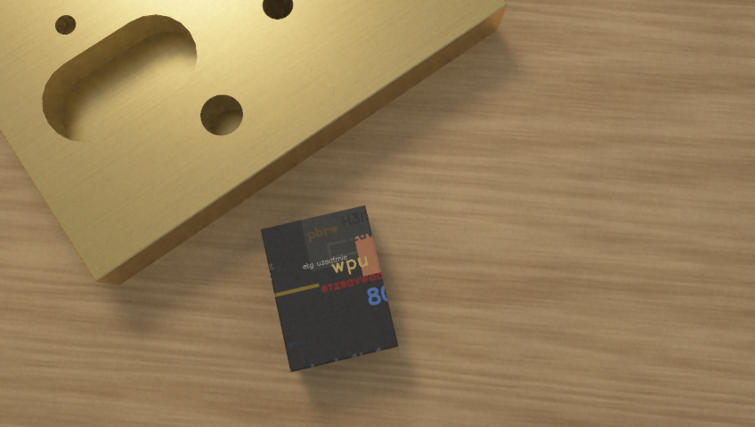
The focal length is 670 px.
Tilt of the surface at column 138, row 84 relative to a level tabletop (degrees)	0
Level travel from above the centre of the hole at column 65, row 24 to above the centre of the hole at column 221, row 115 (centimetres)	7.7
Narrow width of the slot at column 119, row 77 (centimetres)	3.6
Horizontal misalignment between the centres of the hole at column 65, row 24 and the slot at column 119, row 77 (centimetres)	3.3
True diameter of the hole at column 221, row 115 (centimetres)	1.7
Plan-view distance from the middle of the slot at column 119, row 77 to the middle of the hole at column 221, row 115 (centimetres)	4.5
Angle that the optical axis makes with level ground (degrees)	81
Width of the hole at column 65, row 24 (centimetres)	0.9
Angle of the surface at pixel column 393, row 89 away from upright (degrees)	0
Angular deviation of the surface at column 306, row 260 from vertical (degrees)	90
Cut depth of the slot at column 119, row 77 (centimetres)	1.7
